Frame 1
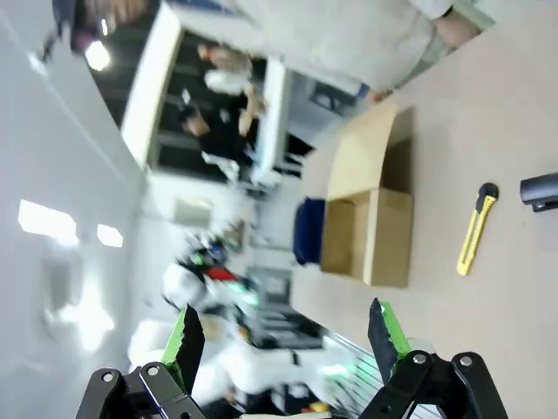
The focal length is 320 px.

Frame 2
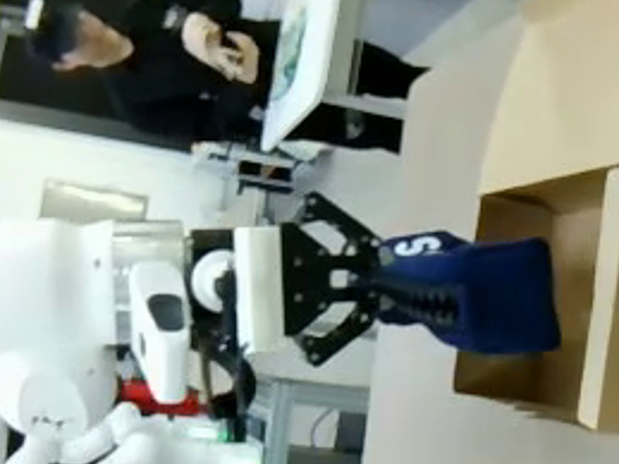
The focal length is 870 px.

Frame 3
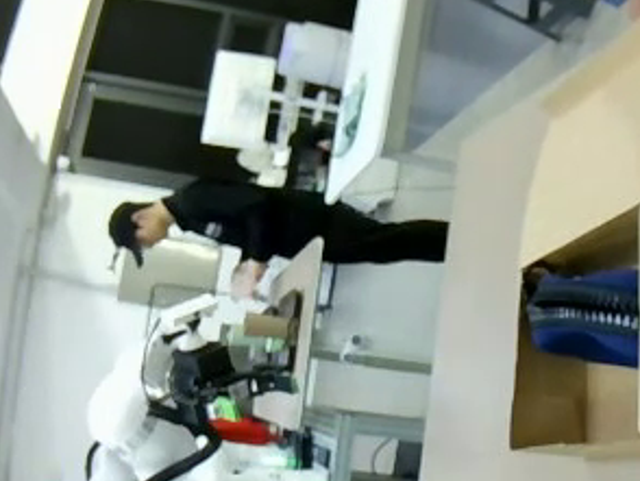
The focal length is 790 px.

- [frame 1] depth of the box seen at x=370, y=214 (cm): 58.0
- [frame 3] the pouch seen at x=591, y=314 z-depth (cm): 61.5
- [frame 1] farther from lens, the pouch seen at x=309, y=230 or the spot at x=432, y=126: pouch seen at x=309, y=230
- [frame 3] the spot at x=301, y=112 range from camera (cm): 543.6
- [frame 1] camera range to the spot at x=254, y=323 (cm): 234.3
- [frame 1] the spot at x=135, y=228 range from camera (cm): 595.4
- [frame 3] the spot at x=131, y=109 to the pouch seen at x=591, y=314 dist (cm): 646.7
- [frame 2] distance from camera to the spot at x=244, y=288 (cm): 52.5
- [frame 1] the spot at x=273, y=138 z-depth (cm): 193.8
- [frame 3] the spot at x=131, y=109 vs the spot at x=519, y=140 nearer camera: spot at x=519, y=140
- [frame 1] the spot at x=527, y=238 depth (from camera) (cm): 32.9
